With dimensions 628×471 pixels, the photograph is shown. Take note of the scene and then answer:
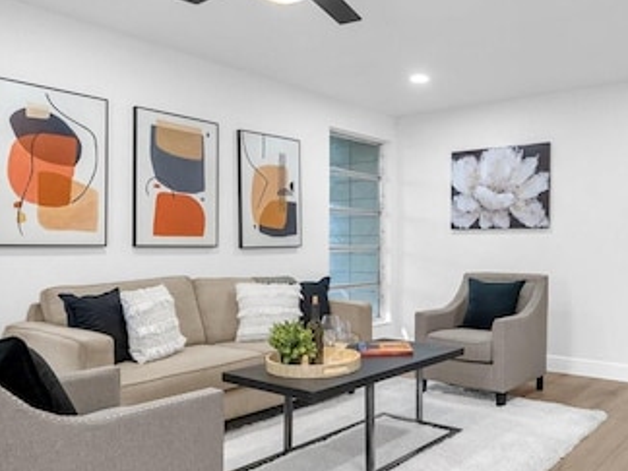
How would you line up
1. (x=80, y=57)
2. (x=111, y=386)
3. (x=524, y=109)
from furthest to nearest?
(x=524, y=109) > (x=80, y=57) > (x=111, y=386)

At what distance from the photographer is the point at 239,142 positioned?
4.64 meters

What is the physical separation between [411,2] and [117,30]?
1940mm

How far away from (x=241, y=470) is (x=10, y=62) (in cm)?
257

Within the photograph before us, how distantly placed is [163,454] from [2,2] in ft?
9.47

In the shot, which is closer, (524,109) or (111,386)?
(111,386)

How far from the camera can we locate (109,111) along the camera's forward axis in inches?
157

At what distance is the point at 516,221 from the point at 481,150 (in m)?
0.80

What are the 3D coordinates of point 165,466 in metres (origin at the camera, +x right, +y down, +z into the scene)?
(-0.43, 0.70, 1.84)

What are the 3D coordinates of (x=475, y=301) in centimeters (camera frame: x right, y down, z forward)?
(130, 53, 440)

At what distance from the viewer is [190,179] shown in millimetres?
4343

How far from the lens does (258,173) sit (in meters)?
4.74

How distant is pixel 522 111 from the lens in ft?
16.6

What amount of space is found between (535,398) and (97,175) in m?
3.30

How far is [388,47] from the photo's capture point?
397 centimetres

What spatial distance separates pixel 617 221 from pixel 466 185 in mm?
1521

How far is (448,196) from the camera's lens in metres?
5.60

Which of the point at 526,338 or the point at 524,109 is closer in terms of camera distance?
the point at 526,338

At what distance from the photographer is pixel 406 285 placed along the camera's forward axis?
595 cm

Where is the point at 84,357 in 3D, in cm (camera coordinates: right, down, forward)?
(-103, 57, 292)

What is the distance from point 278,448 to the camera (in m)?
3.18

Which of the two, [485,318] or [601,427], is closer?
[601,427]

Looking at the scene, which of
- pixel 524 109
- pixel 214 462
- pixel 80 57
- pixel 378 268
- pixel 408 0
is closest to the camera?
pixel 214 462
